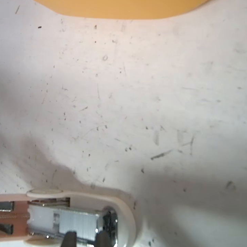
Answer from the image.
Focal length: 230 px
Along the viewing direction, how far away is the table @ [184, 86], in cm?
12.1 cm
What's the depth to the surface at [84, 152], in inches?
5.7 in
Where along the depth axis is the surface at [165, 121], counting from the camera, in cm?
12.3 cm
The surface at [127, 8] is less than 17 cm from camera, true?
yes
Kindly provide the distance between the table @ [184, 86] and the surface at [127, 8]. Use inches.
1.8 in
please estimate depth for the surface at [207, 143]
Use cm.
11.3 cm
